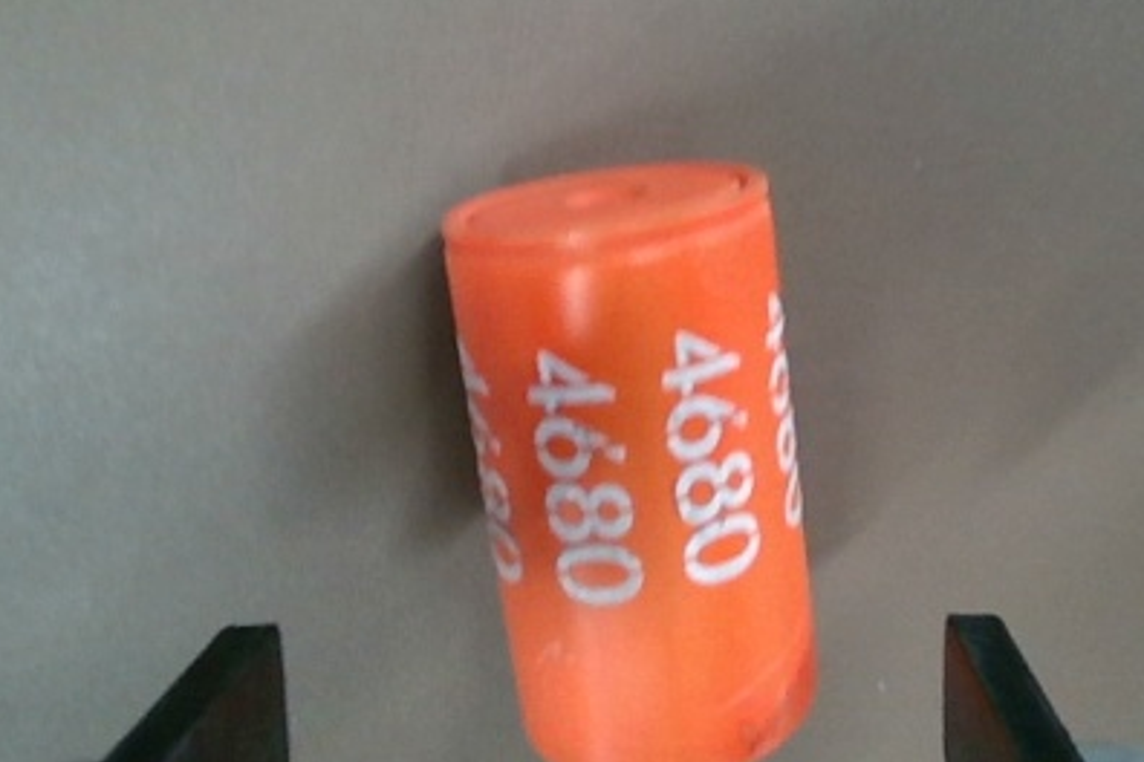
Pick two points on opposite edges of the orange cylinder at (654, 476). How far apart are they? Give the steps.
Real span ≈ 4.4 cm
Edge pixels: (487, 500), (796, 456)
Span in pixels = sqrt((796 - 487)^2 + (500 - 456)^2) = 312 px
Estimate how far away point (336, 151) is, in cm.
17.0
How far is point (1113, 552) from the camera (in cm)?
20.7
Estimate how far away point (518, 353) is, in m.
0.14
